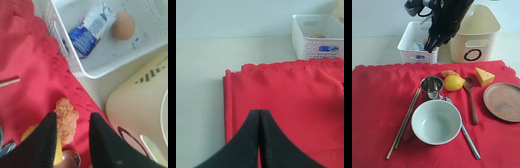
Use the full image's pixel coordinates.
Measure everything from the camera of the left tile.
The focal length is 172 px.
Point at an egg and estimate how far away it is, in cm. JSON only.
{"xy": [124, 25], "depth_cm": 32.9}
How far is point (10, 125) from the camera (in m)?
0.270
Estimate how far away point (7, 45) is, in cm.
27.7
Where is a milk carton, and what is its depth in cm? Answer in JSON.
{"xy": [89, 28], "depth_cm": 27.4}
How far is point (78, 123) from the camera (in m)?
0.298
